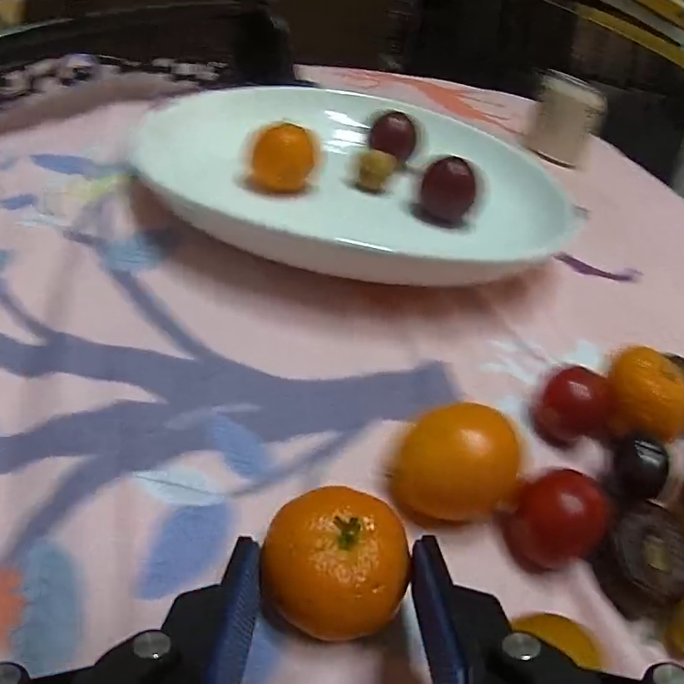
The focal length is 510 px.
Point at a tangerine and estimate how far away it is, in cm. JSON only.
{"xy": [336, 574], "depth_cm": 11.0}
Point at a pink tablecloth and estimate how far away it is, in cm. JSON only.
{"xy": [18, 358], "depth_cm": 16.6}
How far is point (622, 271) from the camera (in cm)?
29.3
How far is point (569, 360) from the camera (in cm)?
21.9
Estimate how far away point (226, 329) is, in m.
0.19
